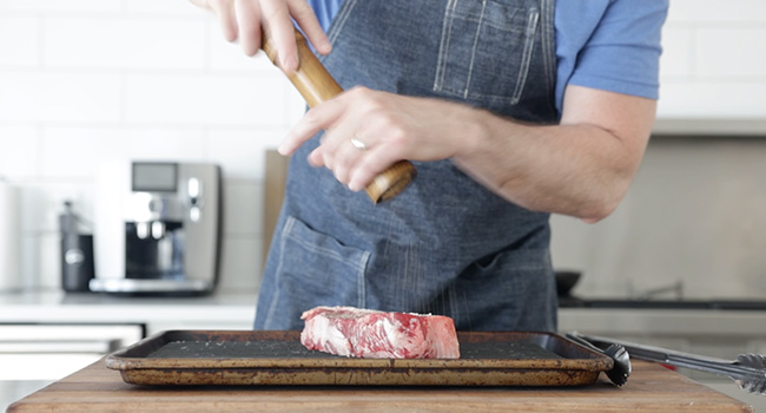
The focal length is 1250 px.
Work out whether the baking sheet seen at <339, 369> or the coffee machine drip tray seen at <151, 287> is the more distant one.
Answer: coffee machine drip tray
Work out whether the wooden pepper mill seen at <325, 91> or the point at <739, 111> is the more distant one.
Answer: point at <739, 111>
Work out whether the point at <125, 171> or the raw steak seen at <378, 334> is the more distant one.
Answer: point at <125, 171>
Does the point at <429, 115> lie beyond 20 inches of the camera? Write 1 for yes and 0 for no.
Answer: 1
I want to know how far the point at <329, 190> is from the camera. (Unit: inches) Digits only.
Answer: 57.2
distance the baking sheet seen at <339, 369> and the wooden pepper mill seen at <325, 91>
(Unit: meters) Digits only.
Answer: 0.275
